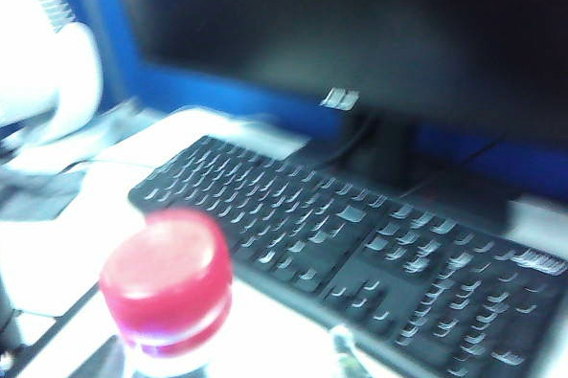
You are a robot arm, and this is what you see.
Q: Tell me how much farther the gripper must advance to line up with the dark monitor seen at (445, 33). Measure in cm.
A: 23.5cm
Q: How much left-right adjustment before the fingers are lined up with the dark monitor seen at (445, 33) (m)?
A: Right 0.123m
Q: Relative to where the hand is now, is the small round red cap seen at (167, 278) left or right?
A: Left
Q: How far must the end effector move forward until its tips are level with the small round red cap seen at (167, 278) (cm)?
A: 0.7cm
